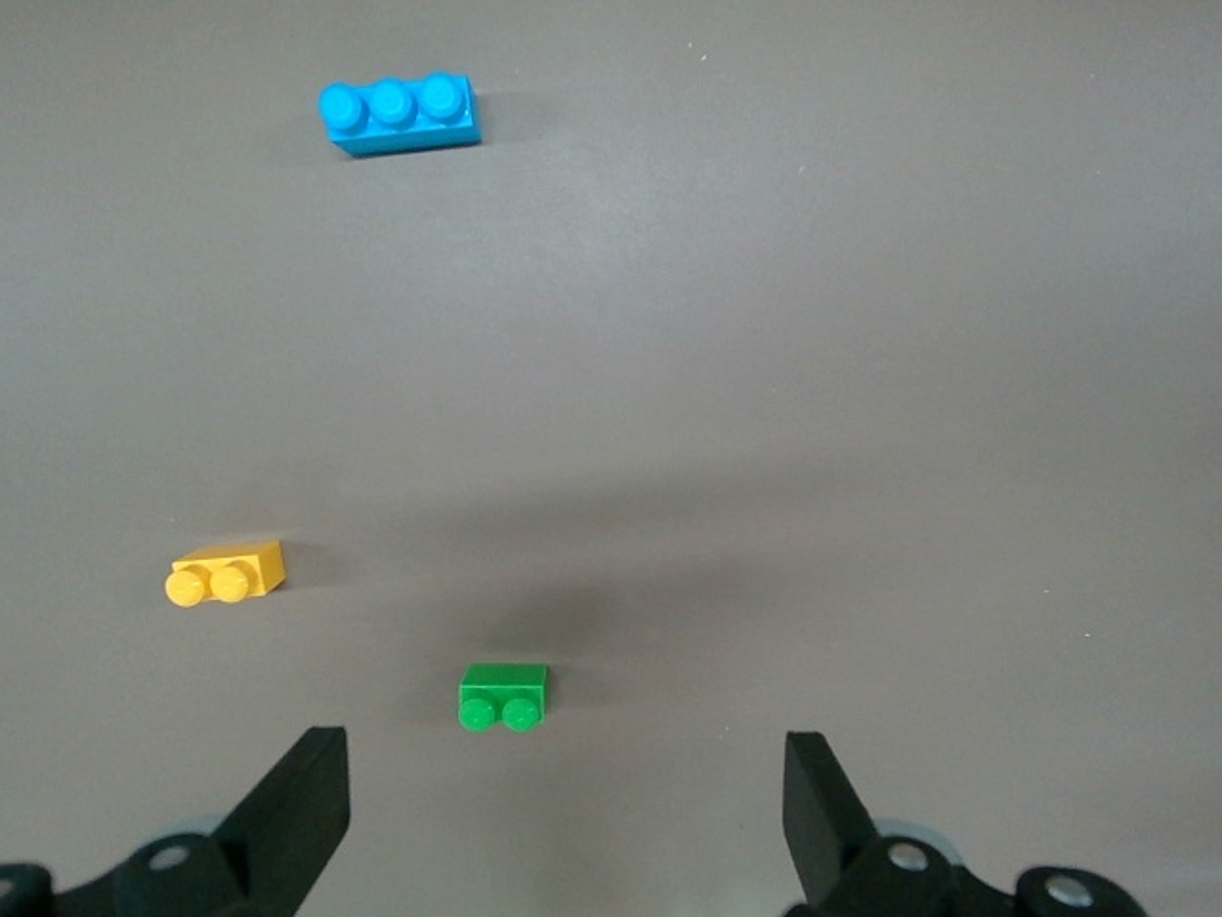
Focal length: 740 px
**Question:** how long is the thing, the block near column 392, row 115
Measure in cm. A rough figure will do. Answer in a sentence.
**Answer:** The longest visible dimension of the block near column 392, row 115 is 10 centimeters.

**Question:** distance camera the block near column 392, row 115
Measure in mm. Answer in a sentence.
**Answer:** The block near column 392, row 115 lies at roughly 463 millimeters from the camera.

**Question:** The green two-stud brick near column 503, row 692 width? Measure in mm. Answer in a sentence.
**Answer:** Measured across, the green two-stud brick near column 503, row 692 comes to 65 millimeters.

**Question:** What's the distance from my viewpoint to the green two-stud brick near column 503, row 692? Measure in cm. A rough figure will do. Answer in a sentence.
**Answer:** Measured from the camera, the green two-stud brick near column 503, row 692 is 55 centimeters away.

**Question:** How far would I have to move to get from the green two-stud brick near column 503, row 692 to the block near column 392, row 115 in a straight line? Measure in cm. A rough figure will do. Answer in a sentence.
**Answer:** The straight-line distance between the green two-stud brick near column 503, row 692 and the block near column 392, row 115 is 40 centimeters.

